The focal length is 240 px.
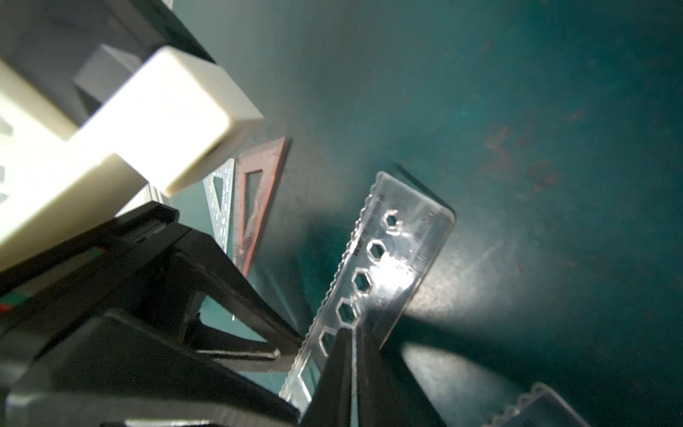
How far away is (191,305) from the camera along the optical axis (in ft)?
0.35

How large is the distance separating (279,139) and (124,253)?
0.309 ft

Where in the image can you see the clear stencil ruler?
(391, 258)

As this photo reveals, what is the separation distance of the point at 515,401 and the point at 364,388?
4.3 centimetres

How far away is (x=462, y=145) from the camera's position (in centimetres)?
8.1

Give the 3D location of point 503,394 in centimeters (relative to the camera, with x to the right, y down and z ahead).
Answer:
(4.6, 5.1, 7.0)

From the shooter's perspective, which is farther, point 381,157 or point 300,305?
point 300,305

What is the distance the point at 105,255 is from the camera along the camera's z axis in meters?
0.09

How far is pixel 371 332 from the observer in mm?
94

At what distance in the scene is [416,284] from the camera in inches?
3.47

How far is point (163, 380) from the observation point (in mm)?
66

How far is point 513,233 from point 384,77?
0.07 meters

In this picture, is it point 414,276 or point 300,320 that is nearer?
point 414,276

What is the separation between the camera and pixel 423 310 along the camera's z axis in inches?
3.39

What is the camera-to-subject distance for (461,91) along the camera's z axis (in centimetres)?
8.2

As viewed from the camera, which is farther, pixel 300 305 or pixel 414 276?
pixel 300 305

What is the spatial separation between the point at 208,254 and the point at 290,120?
8.4cm

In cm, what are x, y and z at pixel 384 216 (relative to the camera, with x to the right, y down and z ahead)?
(1.5, 0.3, 9.7)
